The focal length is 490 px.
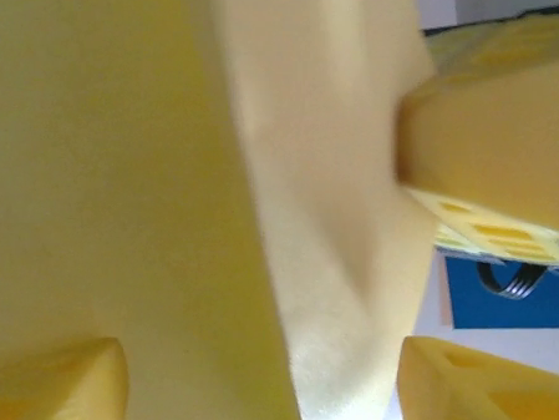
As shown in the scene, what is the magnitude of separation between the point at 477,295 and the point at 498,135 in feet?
2.197

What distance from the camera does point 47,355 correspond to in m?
0.083

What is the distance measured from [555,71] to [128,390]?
96 mm

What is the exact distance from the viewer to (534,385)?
7.4cm

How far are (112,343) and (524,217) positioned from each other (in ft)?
0.248

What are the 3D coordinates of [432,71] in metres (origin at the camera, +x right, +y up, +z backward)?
(0.031, 0.028, -0.098)

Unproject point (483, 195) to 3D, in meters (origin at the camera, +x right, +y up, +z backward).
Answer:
(0.035, 0.003, -0.085)

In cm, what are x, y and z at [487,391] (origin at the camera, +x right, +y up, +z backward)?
(2.9, -2.6, -7.2)

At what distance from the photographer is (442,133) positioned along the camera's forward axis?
0.084 meters

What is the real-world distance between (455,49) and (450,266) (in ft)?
2.102

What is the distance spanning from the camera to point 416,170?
0.089m

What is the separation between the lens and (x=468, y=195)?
0.085 meters

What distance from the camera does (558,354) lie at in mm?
660

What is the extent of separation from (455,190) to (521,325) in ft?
2.228

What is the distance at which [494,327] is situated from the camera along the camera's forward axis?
27.18 inches

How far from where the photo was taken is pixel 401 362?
0.094 meters

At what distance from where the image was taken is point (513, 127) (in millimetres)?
83

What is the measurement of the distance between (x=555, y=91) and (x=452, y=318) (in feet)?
2.232
